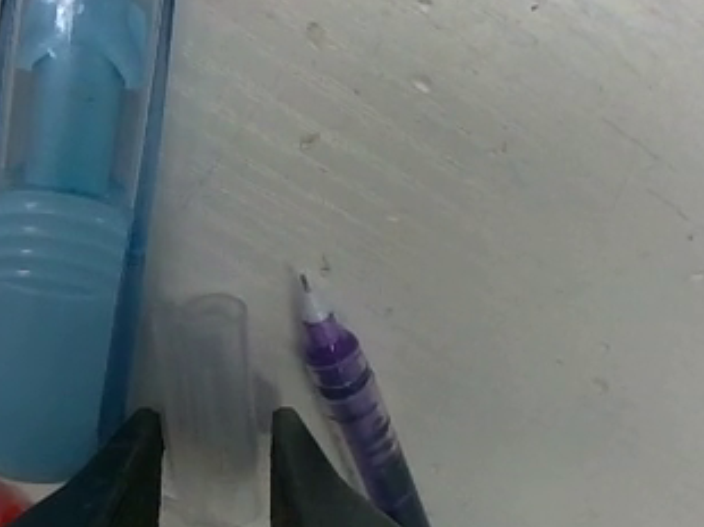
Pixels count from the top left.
### Could you check which is nearer to the camera, the surface at [289, 410] or the surface at [114, 141]? Tell me briefly.
The surface at [114, 141] is in front.

### Pick the nearer of the surface at [287, 273] and the surface at [523, 471]. Tell me briefly.
The surface at [287, 273] is the nearer one.

### Depth estimate for the surface at [105, 414], please. (in m) Tell me briefly.
0.130 meters from the camera.

### how far between the surface at [289, 410] and the table located at [648, 187]
(in m) Tell me briefly.
Just about 0.068 meters.

### In this picture, how far from the camera is the surface at [203, 378], in m? Tell me briefly.
0.144 meters, roughly.

### Give the depth of the table located at [648, 187] relative to the camera. (in m) Tell me briefly.
The table located at [648, 187] sits about 0.147 meters away.

